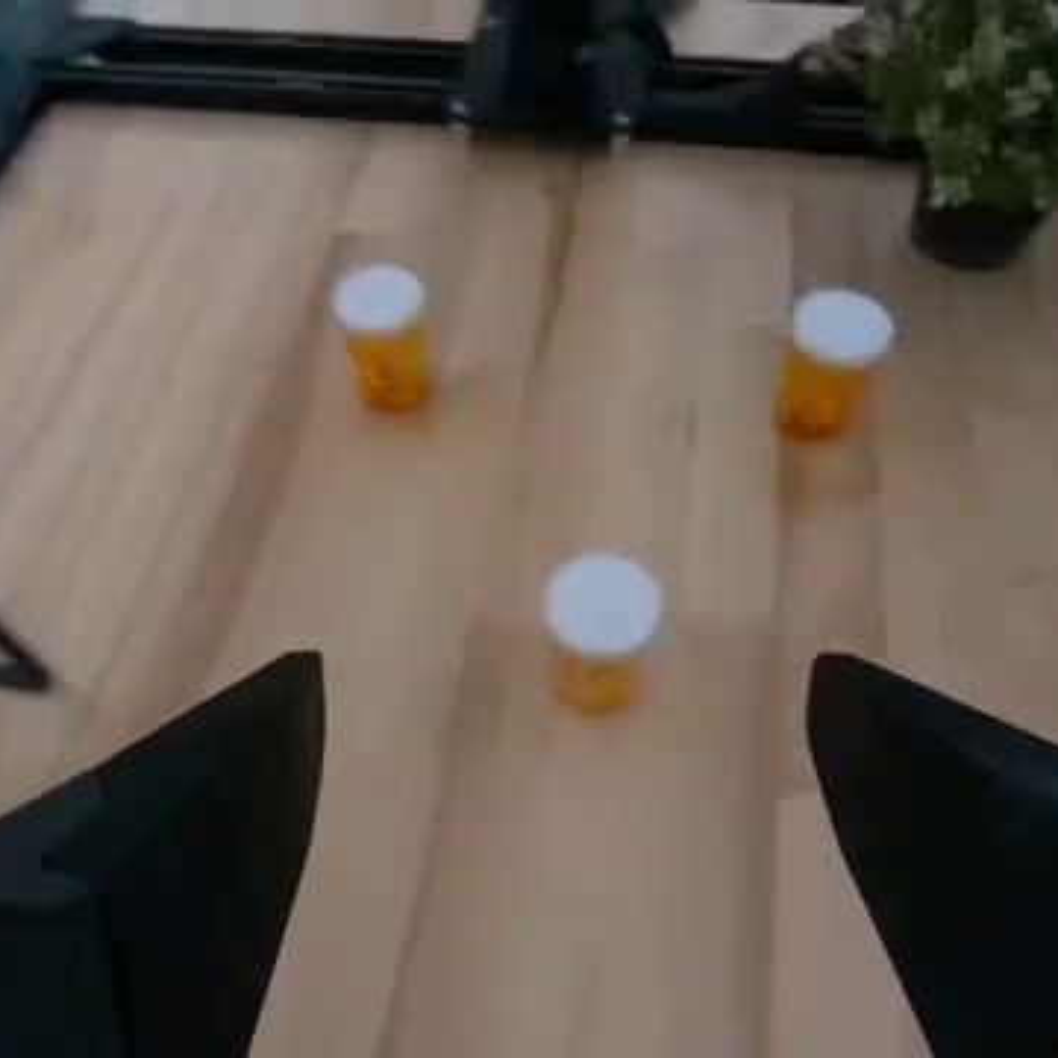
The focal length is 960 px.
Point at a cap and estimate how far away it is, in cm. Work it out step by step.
Position in the image: (601, 589)
Edge pixels: (548, 605), (662, 605)
Span in the image = 662 - 548 = 114 px
Physical span ~ 4.4 cm
Distance = focal length * physical span / span in the image = 960 * 4.4 / 114 = 37.1 cm
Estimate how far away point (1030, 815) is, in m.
0.070
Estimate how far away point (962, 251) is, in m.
0.555
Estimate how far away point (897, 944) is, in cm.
8.7
